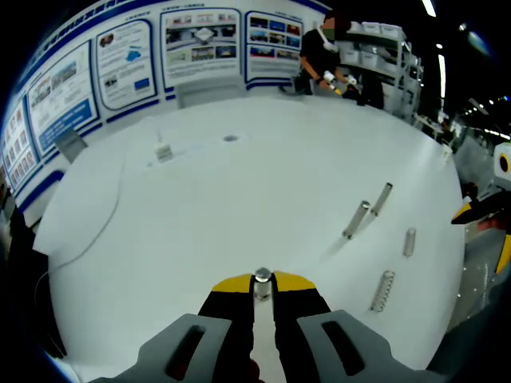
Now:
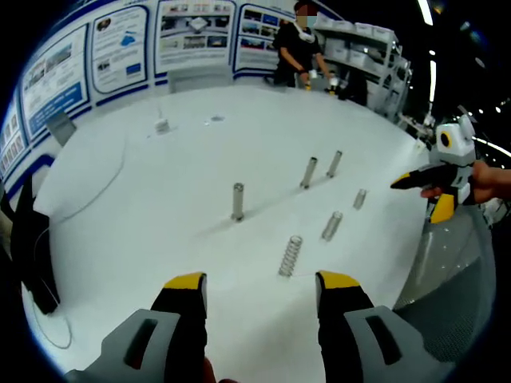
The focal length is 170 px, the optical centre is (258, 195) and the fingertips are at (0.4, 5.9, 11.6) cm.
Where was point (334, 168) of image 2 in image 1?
[381, 205]
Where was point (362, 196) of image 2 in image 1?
[412, 237]
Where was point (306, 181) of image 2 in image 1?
[352, 229]
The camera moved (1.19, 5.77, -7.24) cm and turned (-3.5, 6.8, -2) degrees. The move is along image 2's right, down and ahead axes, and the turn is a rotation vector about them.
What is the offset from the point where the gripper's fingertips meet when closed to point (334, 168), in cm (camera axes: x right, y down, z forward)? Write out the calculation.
Same point in image 1: (381, 205)
Lens distortion: too large to triangulate
Estimated depth ≈ 30.2 cm
Right of the camera ≈ 14.8 cm
Down from the camera ≈ -5.1 cm
From the fingertips = (right, down, depth) − fingertips = (14.8, -5.1, 30.2) − (0.4, 5.9, 11.6) = (14.4, -11.0, 18.6) cm
Between the fingers? no
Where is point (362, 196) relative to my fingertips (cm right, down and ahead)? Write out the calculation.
Same point in image 1: (412, 237)
Lens distortion: too large to triangulate
Estimated depth ≈ 27.1 cm
Right of the camera ≈ 19.2 cm
Down from the camera ≈ 0.3 cm
From the fingertips = (right, down, depth) − fingertips = (19.2, 0.3, 27.1) − (0.4, 5.9, 11.6) = (18.8, -5.6, 15.5) cm
Between the fingers? no
